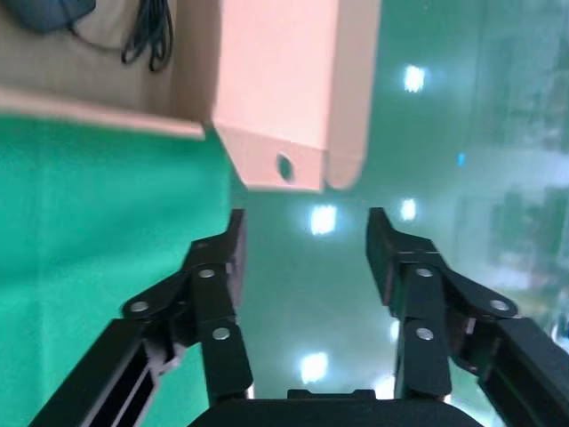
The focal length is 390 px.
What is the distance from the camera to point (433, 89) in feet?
1.937

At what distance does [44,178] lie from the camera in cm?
26.8

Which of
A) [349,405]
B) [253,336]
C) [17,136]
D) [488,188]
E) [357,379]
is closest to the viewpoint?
[349,405]

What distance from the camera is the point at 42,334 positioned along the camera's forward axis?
0.914 ft

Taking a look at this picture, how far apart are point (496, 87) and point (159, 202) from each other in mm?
704

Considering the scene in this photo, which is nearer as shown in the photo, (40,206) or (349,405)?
(349,405)

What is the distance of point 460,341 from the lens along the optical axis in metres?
0.109

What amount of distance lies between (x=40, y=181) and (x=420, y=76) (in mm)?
504

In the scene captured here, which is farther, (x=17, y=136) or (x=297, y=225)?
(x=297, y=225)

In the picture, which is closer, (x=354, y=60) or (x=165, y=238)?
(x=165, y=238)

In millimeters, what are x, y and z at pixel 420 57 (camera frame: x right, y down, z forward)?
(196, -224, 556)

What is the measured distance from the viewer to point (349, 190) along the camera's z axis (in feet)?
1.601

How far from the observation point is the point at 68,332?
0.291 meters

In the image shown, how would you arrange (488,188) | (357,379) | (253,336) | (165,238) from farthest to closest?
1. (488,188)
2. (357,379)
3. (253,336)
4. (165,238)

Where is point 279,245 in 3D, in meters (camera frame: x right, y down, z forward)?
(-0.005, 0.034, 0.422)

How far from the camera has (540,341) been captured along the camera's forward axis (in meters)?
0.090

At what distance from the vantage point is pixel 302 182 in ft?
1.417

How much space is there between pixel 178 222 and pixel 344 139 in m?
0.230

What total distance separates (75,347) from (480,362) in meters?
0.295

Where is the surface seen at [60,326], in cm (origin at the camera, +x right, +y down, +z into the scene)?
(-16.7, 8.4, 28.6)

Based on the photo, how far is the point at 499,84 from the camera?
752 mm

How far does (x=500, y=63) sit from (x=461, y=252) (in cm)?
36.9

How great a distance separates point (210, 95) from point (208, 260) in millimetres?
223
